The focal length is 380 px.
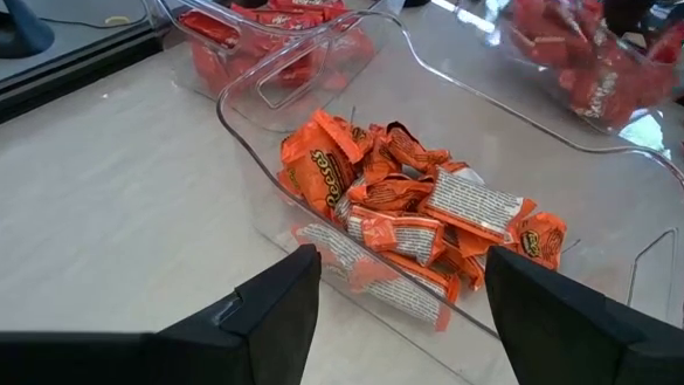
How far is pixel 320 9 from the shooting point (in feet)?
1.458

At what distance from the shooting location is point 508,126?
0.398 m

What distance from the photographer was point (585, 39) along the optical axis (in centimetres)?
37.0

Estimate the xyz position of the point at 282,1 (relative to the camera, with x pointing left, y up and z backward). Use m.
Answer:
(0.070, 0.225, -0.451)

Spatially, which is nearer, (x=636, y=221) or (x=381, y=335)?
(x=381, y=335)

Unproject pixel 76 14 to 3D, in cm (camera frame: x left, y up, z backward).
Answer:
(27.8, 18.6, -40.8)

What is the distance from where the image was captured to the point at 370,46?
406 mm

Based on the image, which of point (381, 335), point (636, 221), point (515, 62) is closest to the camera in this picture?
point (381, 335)

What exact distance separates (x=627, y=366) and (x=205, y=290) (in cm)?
24.2

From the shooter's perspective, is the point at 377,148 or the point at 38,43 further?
the point at 38,43

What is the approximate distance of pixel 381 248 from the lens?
0.248 metres

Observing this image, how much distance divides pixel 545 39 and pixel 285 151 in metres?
0.306

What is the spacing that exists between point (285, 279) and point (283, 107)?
0.229 m

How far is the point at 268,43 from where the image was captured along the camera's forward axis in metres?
0.267

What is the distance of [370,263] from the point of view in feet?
0.725

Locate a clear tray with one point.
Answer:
(635,206)

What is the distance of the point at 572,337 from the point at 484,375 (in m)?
0.204

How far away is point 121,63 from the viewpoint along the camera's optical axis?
364 millimetres
